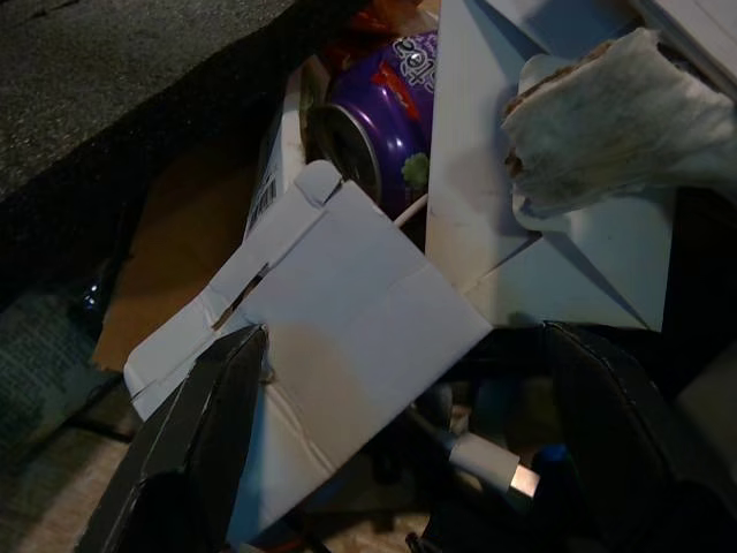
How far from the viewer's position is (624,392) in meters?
0.082

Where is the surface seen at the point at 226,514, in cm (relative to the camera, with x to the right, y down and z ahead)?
(-2.5, 4.2, 8.2)

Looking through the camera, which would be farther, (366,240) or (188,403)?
(366,240)

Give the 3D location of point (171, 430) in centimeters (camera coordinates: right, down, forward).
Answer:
(-3.1, 2.4, 7.3)

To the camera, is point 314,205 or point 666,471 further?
point 314,205

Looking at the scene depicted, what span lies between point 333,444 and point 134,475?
0.063 m

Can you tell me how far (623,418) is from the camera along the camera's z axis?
7.9cm

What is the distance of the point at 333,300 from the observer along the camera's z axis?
0.113 metres

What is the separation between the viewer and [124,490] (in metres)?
0.064

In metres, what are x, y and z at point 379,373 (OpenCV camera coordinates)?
(0.003, 0.024, 0.116)

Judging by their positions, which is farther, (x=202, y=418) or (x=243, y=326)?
(x=243, y=326)

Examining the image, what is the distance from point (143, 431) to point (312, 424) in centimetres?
5.7

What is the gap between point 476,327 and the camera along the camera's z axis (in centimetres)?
10.5

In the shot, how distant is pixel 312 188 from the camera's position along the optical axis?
0.386 ft

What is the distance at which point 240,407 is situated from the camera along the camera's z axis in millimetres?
92

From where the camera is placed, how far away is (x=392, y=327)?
0.367 ft

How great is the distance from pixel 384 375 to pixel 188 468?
57 mm

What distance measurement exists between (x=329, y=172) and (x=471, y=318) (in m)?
0.051

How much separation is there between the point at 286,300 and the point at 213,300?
0.027 metres

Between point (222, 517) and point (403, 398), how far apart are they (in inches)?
2.05

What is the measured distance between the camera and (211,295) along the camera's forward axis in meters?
0.136
